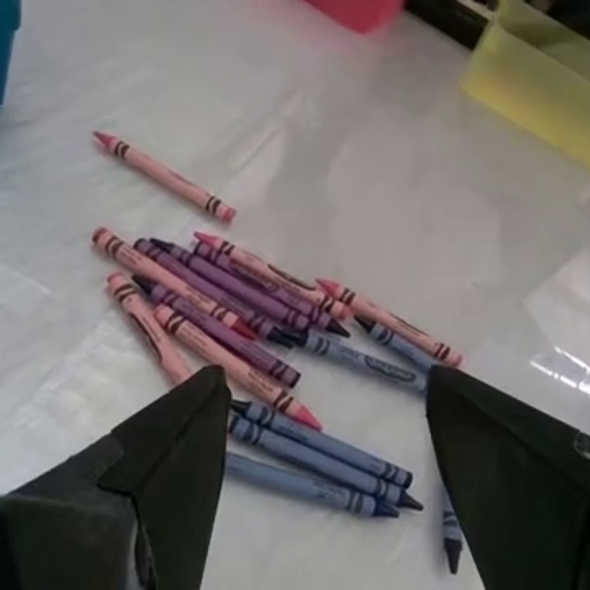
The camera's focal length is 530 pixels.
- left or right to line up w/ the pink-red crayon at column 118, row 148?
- Left
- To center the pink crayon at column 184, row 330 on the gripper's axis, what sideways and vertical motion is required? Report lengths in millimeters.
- Left 52 mm and down 36 mm
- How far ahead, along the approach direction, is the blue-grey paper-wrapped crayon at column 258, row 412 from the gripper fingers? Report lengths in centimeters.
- 9.6 cm
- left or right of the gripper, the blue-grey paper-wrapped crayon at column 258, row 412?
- Left
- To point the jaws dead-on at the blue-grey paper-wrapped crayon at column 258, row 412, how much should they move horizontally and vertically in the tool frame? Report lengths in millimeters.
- Left 19 mm and down 63 mm
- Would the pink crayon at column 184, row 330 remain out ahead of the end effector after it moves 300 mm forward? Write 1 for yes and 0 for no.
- 0
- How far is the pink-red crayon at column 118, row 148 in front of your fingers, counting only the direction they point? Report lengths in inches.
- 8.3 in
